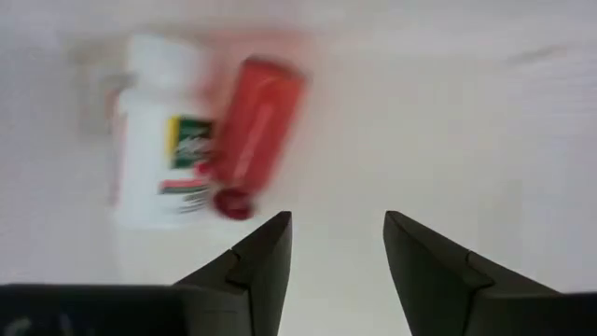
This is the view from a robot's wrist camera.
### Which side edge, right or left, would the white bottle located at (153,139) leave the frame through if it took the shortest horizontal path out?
left

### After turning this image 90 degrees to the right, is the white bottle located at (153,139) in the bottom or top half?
top

